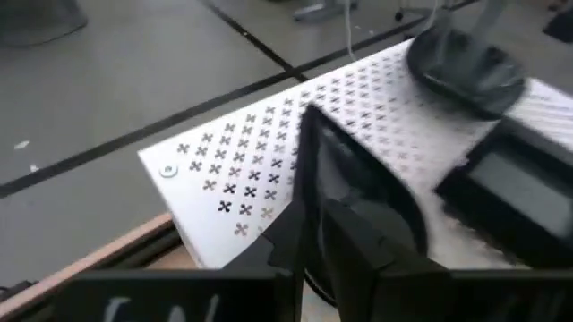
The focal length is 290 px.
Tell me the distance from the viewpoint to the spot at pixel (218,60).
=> 1.86 m
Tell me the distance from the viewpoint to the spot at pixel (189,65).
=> 1.80 m
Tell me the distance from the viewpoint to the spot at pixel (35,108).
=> 1.45 m
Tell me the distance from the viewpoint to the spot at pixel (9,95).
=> 1.50 m
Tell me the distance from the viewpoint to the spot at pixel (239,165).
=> 0.16 m
